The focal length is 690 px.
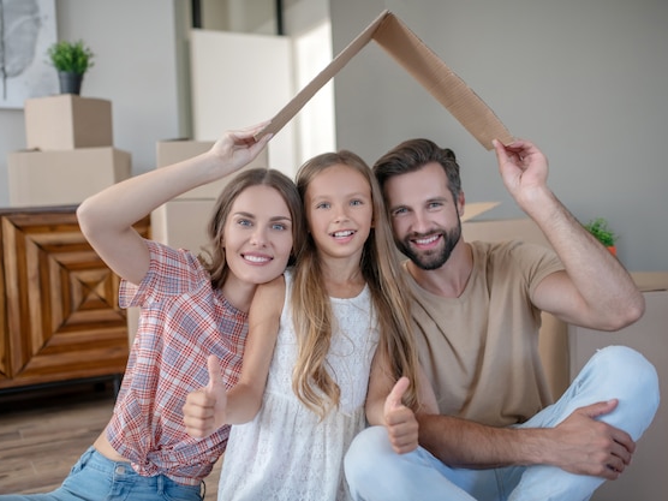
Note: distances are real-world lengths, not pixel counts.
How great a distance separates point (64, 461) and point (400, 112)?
1.98m

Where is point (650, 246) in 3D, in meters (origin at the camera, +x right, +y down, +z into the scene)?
(1.00, -0.01, 2.18)

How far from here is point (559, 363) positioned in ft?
5.69

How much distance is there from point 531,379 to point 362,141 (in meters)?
2.09

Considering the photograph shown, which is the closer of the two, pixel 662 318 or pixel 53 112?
pixel 662 318

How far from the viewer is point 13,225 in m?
2.58

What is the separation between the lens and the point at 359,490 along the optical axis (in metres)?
1.12

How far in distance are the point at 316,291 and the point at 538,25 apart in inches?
64.7

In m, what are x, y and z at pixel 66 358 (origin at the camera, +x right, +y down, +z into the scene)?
(-1.05, 0.42, 2.67)

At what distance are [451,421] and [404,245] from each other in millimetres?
364

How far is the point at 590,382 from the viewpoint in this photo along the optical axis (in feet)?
3.93

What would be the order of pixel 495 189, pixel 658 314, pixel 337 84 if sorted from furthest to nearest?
pixel 337 84, pixel 495 189, pixel 658 314

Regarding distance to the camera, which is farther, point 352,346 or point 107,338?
point 107,338

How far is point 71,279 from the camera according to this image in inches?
105

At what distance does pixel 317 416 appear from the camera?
1208 millimetres

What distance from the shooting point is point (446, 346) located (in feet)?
4.46

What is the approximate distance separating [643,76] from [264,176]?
55.3 inches

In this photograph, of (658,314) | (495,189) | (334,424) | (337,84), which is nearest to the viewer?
(334,424)

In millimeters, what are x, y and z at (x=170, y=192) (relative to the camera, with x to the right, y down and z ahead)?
(-274, -96, 1138)

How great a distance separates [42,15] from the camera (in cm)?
309

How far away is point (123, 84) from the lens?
3.32m

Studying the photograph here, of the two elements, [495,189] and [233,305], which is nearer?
[233,305]

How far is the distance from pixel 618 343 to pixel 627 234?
0.75 meters
